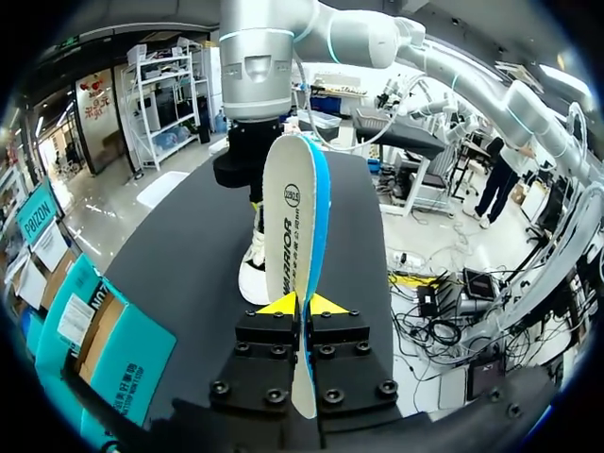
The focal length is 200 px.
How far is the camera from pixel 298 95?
3.76m

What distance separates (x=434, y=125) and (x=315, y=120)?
4.345 ft

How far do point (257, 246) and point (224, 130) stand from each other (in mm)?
3809

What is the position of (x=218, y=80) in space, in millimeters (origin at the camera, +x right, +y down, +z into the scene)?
(-1735, -2876, 3025)

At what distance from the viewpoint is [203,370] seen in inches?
8.87

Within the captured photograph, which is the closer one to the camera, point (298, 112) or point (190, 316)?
point (190, 316)

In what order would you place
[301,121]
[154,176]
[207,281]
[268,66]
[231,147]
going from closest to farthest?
[268,66]
[231,147]
[207,281]
[301,121]
[154,176]

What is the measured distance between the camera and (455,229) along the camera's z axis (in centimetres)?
160.9

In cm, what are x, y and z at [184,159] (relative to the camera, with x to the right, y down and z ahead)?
(-186.4, -97.2, 260.8)

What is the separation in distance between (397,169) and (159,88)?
139.29 inches

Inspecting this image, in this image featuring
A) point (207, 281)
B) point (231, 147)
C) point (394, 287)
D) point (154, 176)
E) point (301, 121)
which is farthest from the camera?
point (154, 176)

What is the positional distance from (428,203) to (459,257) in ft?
2.00

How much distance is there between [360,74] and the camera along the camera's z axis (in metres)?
3.23

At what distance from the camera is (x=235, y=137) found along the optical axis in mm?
258

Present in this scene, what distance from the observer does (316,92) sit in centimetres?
354.6

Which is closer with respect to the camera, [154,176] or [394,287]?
[394,287]

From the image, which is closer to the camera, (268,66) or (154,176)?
(268,66)

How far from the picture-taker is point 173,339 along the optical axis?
0.820 ft

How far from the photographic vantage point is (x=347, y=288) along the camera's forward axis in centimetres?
35.6

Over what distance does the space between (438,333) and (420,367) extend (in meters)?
0.23

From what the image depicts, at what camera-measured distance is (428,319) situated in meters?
0.88

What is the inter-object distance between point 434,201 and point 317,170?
2028mm

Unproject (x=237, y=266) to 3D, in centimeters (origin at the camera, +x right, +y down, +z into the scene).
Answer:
(-13.6, 9.1, 38.7)
